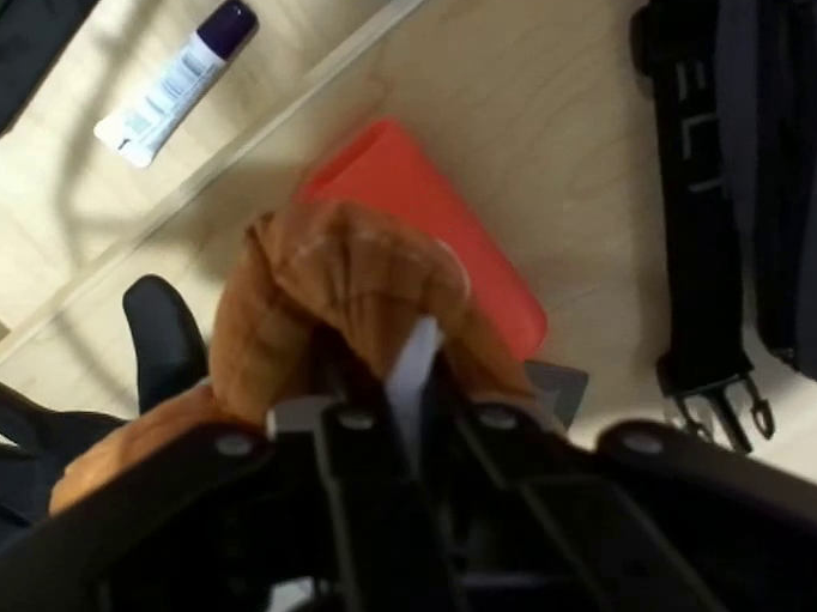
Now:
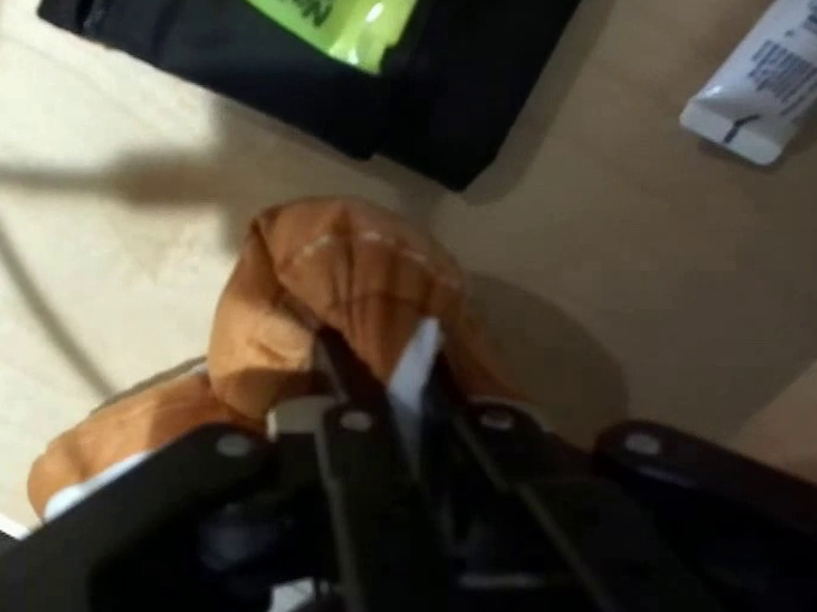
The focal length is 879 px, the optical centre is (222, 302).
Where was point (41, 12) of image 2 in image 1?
out of view
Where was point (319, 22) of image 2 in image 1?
out of view
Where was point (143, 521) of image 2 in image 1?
on the gripper
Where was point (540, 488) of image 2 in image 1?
on the gripper
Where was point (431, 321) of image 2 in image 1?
on the gripper
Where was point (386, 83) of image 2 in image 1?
out of view
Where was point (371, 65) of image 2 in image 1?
out of view
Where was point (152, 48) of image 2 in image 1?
out of view
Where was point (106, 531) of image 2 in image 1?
on the gripper
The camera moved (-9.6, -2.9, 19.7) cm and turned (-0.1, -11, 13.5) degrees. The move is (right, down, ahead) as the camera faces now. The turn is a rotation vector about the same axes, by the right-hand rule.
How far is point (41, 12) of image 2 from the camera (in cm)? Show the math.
Same point in image 1: out of view, so can't triangulate
Depth ≈ 18.5 cm
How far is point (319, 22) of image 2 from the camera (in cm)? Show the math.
Same point in image 1: out of view, so can't triangulate
Depth ≈ 17.6 cm
